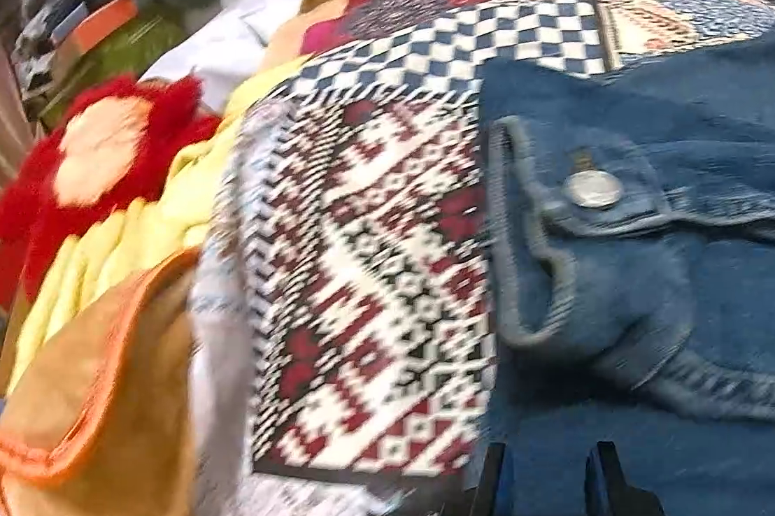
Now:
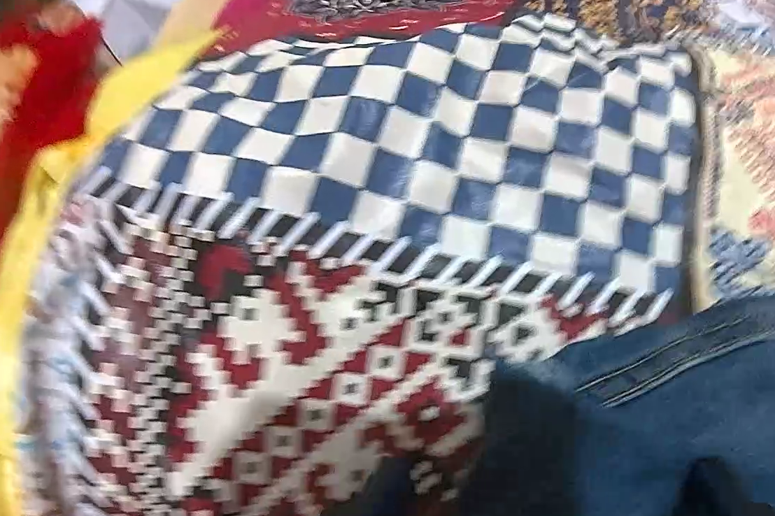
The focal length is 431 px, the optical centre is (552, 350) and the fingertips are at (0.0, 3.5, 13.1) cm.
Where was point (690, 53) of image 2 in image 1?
out of view
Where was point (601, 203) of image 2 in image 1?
[549, 57]
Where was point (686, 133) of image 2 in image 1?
[591, 19]
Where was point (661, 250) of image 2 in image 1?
[591, 69]
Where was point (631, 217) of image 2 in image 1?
[569, 59]
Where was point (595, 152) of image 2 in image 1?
[540, 38]
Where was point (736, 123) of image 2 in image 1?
[621, 6]
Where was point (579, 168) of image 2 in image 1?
[533, 45]
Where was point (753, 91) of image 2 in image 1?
out of view
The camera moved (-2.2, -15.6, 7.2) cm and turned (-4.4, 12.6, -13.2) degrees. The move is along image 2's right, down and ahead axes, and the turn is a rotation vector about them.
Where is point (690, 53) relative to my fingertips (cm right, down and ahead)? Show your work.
Same point in image 1: out of view, so can't triangulate
Depth ≈ 16.6 cm
Right of the camera ≈ 6.7 cm
Down from the camera ≈ -14.5 cm
Offset = (right, down, depth) - fingertips = (6.7, -14.5, 16.6) - (0.0, 3.5, 13.1) = (6.7, -18.0, 3.5) cm
Between the fingers? no
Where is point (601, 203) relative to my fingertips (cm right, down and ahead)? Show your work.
Same point in image 1: (549, 57)
Lens distortion: too large to triangulate
Depth ≈ 14.4 cm
Right of the camera ≈ 1.7 cm
Down from the camera ≈ -5.1 cm
Offset = (right, down, depth) - fingertips = (1.7, -5.1, 14.4) - (0.0, 3.5, 13.1) = (1.7, -8.6, 1.3) cm
Between the fingers? no
